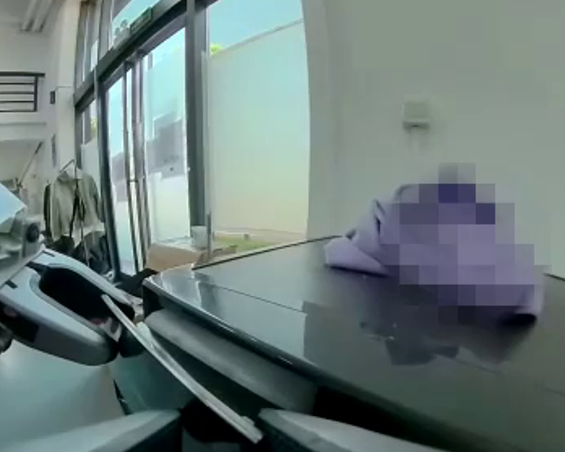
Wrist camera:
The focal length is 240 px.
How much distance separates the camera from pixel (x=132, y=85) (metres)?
Approx. 2.014 m
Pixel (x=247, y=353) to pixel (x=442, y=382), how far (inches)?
Approx. 3.7 in
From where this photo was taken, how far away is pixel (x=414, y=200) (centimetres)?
Approx. 23.1 cm
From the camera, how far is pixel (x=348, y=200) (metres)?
Approx. 0.925 m
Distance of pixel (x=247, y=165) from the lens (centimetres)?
Approx. 147.2 cm
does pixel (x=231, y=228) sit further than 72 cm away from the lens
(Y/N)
Y
